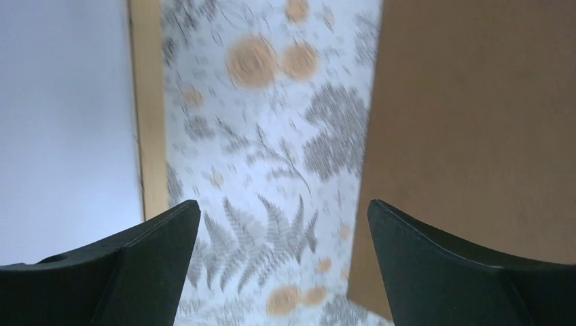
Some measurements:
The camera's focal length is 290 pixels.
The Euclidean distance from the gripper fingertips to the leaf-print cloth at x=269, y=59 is 13cm.
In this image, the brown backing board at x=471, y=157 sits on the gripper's right.
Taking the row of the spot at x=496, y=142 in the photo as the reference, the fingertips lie below it.
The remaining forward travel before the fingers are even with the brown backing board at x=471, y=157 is 6cm.
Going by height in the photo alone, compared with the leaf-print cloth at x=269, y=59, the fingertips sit lower.
